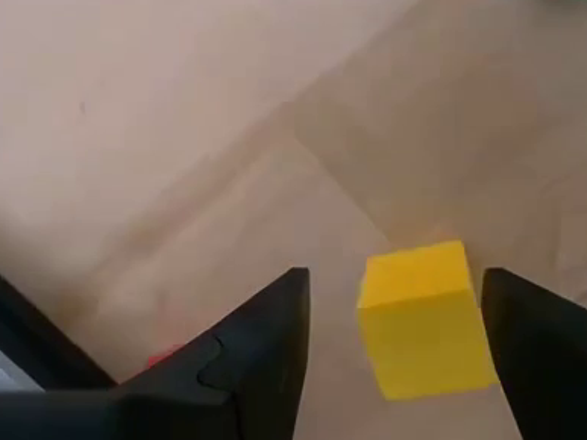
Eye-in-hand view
- Out of the point at (578, 380) and the point at (502, 202), which one is the farther away?
- the point at (502, 202)
- Compute the depth of the point at (351, 122) in camera coordinates.
- 0.136 metres
- What's farther from the viewpoint: the point at (229, 181) or the point at (449, 123)?
- the point at (229, 181)
- I want to know how far the point at (404, 106) is from the camera.
- 0.131 metres
- how far away is the point at (565, 35) from the camera in this shot
- 0.115 metres
